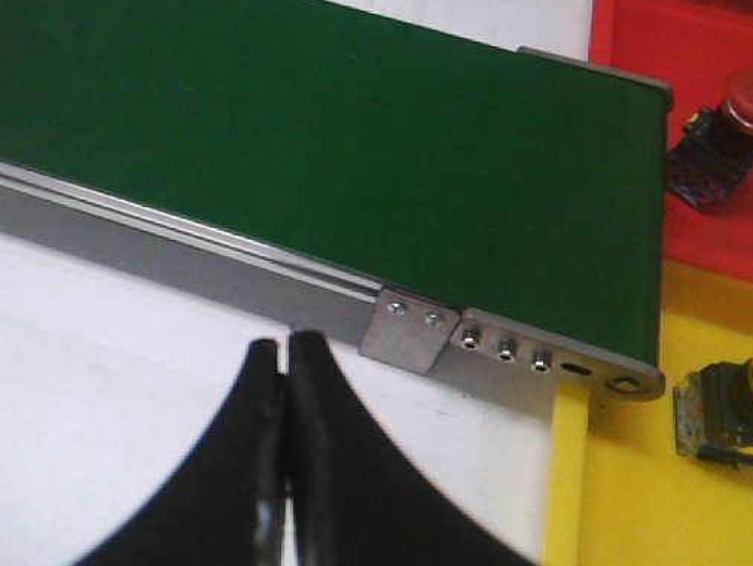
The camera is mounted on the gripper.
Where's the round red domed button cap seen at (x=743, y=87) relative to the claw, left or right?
Right.
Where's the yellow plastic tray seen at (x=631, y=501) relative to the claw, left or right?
Right.
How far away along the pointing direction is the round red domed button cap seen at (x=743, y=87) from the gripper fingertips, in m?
0.256 m.
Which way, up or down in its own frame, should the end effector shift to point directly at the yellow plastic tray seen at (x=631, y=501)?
Down.
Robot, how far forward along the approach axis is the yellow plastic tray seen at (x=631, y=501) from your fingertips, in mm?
156 mm.
